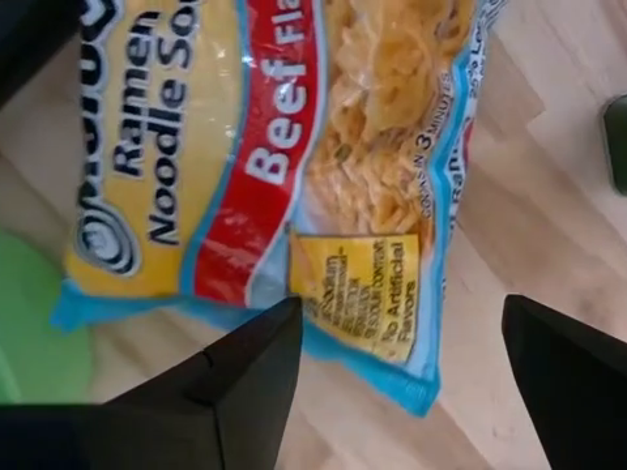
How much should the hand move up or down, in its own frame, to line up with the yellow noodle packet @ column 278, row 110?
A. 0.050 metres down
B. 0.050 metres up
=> B. 0.050 metres up
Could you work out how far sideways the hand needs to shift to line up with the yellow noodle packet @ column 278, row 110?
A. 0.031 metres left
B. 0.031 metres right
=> A. 0.031 metres left
